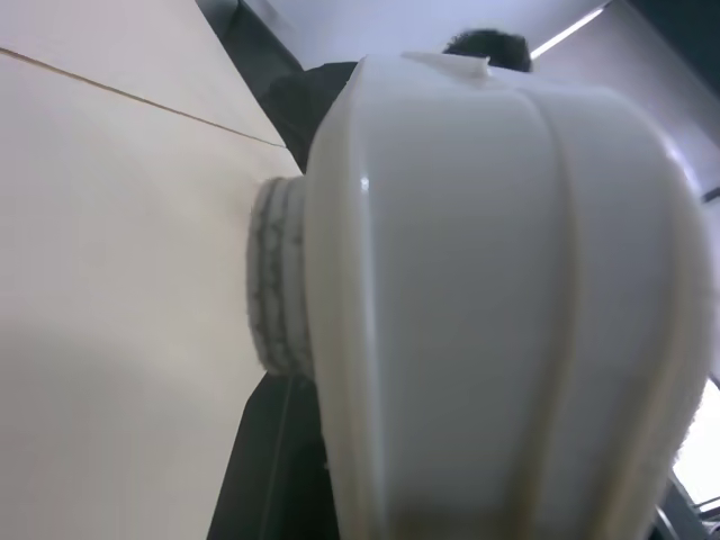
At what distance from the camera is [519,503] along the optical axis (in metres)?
0.056

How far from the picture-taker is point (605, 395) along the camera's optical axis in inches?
2.09

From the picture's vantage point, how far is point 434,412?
52mm

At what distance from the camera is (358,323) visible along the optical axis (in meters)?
0.051

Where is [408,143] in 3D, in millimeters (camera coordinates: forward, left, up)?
(54, -6, 16)

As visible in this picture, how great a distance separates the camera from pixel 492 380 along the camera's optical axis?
5.2 centimetres

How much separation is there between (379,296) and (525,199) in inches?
0.83

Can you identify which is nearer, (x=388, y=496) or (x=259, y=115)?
(x=388, y=496)

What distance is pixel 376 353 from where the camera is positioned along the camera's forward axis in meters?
0.051

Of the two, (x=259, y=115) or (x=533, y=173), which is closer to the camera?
(x=533, y=173)

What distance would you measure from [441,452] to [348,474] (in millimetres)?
12

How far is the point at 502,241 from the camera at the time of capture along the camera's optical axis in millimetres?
52

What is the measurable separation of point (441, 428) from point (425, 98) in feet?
0.140

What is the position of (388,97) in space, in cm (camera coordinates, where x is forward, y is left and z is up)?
(5.9, -0.4, 2.3)

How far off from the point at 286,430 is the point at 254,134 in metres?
0.462

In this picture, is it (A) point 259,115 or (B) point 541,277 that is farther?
(A) point 259,115

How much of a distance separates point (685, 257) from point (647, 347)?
0.038 feet

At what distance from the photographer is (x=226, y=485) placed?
63mm

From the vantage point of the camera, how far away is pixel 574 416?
2.09 inches

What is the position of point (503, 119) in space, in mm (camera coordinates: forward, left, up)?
(57, -18, 20)

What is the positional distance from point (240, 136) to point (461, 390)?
43.9 centimetres
